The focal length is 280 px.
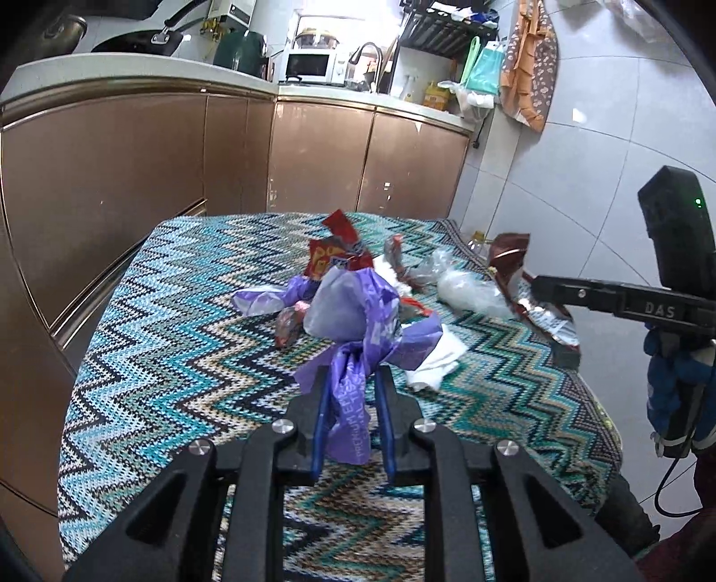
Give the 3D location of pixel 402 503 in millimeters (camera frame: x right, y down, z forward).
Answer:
(33, 138, 148)

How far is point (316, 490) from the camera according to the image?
0.149 m

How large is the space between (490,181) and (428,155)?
30.7 cm

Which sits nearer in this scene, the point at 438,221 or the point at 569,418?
the point at 569,418

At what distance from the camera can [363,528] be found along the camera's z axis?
5.16 inches

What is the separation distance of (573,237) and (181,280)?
0.909 metres

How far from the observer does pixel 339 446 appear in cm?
10.4

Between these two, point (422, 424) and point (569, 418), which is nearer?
point (422, 424)

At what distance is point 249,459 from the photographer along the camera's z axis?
6.2 centimetres

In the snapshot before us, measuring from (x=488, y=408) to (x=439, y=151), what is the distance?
118.3 cm

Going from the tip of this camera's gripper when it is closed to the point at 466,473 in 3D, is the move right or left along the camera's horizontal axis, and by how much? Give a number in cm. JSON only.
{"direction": "right", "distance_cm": 3.0}

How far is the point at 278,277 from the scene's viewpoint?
0.331 metres

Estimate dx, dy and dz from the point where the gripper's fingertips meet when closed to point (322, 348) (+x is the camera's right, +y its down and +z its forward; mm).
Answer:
(-29, 9, 122)

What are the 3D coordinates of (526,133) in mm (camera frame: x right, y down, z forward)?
(690, -674, 791)

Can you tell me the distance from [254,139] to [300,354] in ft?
3.268

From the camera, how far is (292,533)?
12.2 cm

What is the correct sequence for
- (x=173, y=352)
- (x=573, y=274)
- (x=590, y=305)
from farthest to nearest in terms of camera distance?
(x=573, y=274)
(x=173, y=352)
(x=590, y=305)

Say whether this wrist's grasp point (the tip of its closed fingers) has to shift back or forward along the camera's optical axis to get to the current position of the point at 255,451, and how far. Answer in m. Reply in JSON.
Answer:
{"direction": "back", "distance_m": 0.065}

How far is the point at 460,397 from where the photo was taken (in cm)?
23.1

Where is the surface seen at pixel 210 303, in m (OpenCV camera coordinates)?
(-0.156, 0.003, 0.269)

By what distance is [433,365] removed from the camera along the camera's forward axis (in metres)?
0.239

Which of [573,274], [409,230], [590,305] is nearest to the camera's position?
[590,305]

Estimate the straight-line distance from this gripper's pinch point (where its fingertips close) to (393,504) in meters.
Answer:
0.107

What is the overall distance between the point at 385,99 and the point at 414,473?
1.276 metres

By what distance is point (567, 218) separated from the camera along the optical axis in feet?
2.014

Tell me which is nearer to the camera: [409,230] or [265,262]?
[265,262]

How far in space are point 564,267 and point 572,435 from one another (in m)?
0.625
